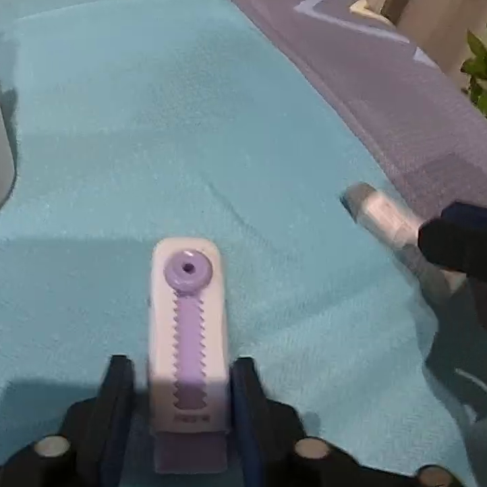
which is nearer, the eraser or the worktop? the eraser
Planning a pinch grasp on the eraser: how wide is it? 2.3 cm
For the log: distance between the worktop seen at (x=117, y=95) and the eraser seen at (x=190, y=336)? 13.4 cm
